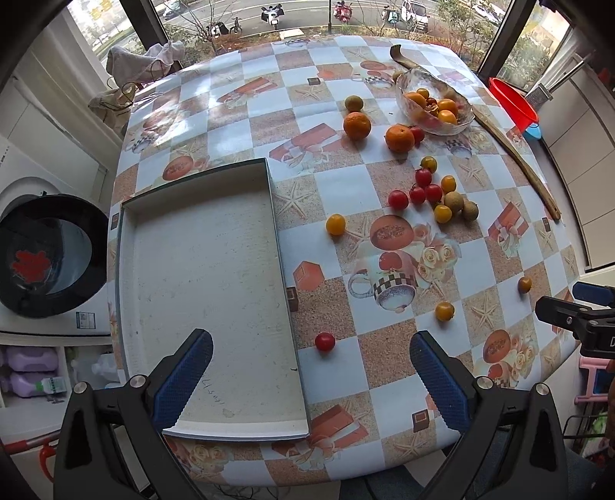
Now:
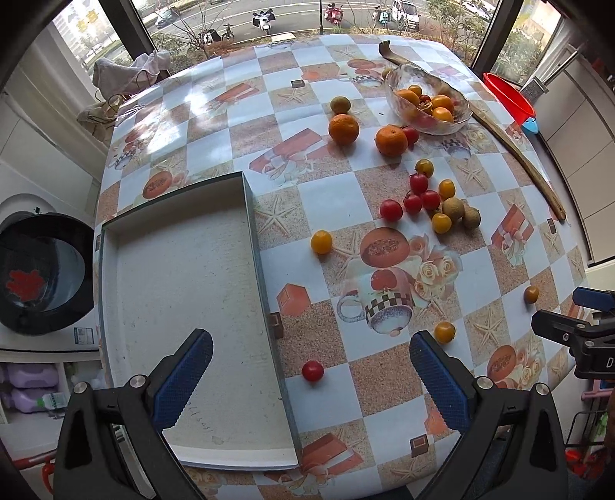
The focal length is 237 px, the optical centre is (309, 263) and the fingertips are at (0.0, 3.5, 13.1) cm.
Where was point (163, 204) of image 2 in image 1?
[185, 186]
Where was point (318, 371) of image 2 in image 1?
[330, 341]
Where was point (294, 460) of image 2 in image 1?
[304, 430]
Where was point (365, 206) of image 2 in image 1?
[375, 196]
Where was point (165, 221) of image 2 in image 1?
[185, 201]
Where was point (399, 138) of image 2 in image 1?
[407, 136]
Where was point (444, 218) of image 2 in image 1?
[445, 209]
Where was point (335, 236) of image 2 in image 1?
[347, 220]
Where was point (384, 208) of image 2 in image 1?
[392, 198]
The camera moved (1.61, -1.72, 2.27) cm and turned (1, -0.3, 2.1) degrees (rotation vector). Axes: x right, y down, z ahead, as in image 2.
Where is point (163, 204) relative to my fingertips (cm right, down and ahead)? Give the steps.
In image 1: (185, 186)
Lens distortion: too large to triangulate
Depth ≈ 23.0 cm
Right of the camera ≈ -16.8 cm
Down from the camera ≈ -6.7 cm
Offset = (right, down, depth) - fingertips = (-16.8, -6.7, 23.0) - (0.0, 3.5, 13.1) = (-16.8, -10.2, 9.9) cm
Between the fingers? no
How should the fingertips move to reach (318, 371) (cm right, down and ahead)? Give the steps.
In image 1: (330, 341)
Lens distortion: too large to triangulate
Depth ≈ 19.5 cm
Right of the camera ≈ 0.7 cm
Down from the camera ≈ 9.6 cm
Offset = (right, down, depth) - fingertips = (0.7, 9.6, 19.5) - (0.0, 3.5, 13.1) = (0.7, 6.1, 6.4) cm
Between the fingers? no
